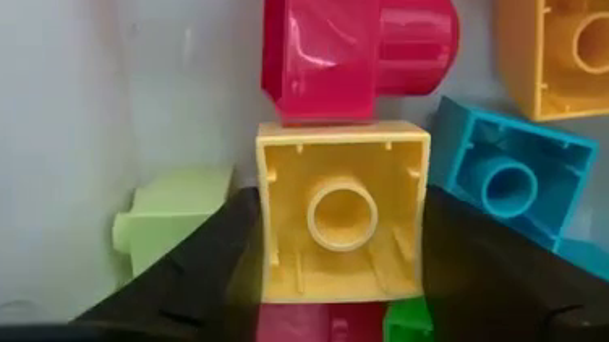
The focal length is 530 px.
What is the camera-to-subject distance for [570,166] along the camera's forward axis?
0.119 meters

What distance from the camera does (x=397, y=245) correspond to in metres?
0.105

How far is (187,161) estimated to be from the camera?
0.453 feet

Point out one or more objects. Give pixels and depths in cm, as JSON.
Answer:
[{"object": "small yellow brick", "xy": [340, 211], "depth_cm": 10.4}]

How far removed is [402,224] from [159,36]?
74 mm

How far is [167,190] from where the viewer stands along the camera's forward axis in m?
0.124

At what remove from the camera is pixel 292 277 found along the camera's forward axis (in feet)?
0.342

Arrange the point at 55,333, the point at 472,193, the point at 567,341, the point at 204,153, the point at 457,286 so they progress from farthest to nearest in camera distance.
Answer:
the point at 204,153 > the point at 472,193 > the point at 457,286 > the point at 567,341 > the point at 55,333

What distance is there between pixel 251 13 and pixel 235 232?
6.4 cm

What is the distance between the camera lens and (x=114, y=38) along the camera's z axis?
12.6 cm

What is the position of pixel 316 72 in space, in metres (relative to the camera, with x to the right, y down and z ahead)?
(0.002, -0.018, 0.097)

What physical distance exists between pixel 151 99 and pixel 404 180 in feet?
0.225

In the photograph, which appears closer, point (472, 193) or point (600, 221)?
point (472, 193)

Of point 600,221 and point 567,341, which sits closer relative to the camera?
point 567,341

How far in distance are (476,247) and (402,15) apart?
4.6 centimetres

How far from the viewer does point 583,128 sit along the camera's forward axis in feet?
0.466

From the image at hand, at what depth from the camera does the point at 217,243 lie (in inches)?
3.20

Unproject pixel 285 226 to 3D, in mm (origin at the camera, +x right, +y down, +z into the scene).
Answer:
(-4, 10, 104)
